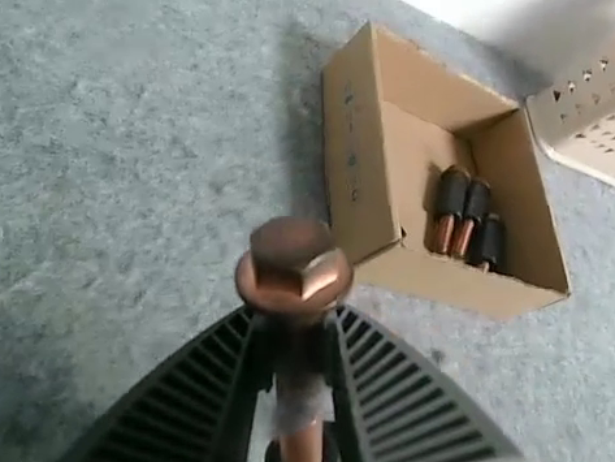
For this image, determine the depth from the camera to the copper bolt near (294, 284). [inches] Roughly 4.2 inches.
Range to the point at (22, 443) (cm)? Roughly 20.5 centimeters.
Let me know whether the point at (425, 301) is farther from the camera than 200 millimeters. Yep
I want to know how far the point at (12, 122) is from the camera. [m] Its depth is about 0.249 meters.
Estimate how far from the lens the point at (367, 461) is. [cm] 8.3 centimeters or so.
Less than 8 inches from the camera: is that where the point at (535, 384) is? Nope
